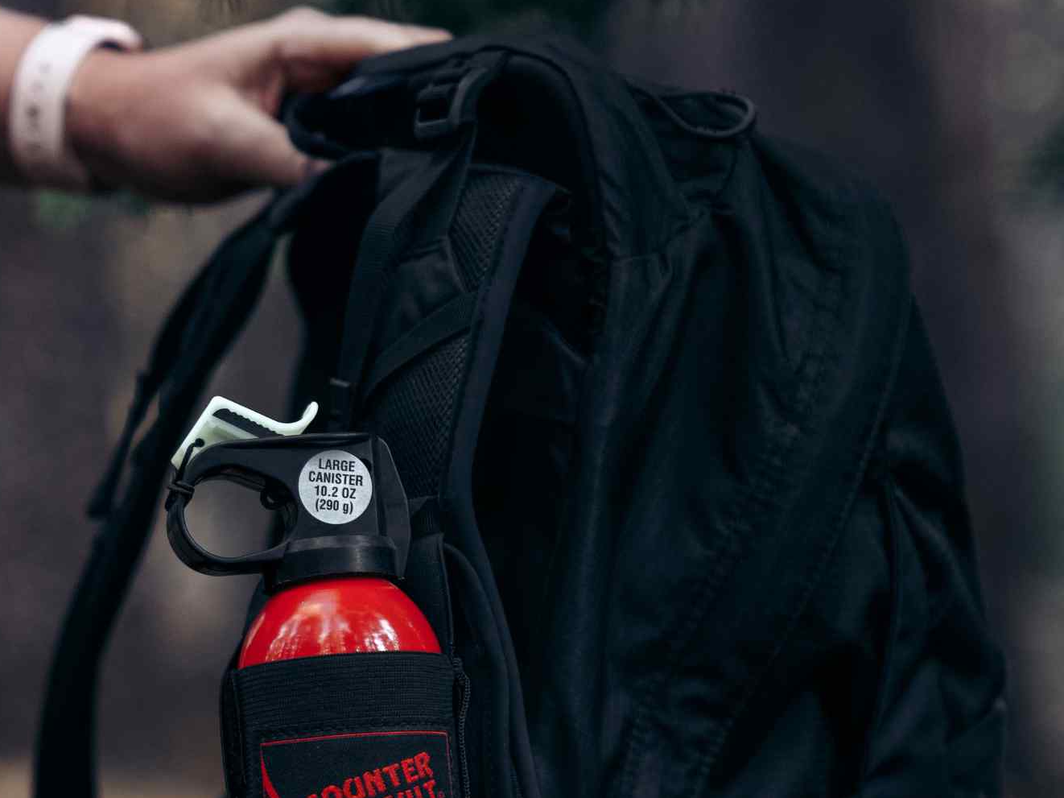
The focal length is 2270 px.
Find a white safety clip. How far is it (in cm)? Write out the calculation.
Pixel: (237, 427)
Opposite edges: (173, 452), (318, 412)
Span in pixels = √((318 - 173)² + (452 - 412)²) = 150 px
Actual span ≈ 4.2 cm
Distance = focal length · actual span / span in pixels = 2270 · 4.2 / 150 = 63.6 cm
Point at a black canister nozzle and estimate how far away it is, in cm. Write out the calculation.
Pixel: (307, 498)
Opposite edges: (176, 469), (408, 527)
Span in pixels = √((408 - 176)² + (527 - 469)²) = 239 px
Actual span ≈ 6.5 cm
Distance = focal length · actual span / span in pixels = 2270 · 6.5 / 239 = 61.7 cm
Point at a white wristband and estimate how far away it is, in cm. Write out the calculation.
Pixel: (51, 97)
Opposite edges: (28, 180), (82, 17)
Span in pixels = √((82 - 28)² + (180 - 17)²) = 172 px
Actual span ≈ 6.4 cm
Distance = focal length · actual span / span in pixels = 2270 · 6.4 / 172 = 84.5 cm
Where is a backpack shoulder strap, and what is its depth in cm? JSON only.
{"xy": [109, 586], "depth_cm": 76.8}
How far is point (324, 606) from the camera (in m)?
0.610
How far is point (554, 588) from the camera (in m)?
0.663
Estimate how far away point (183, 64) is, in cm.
81.0
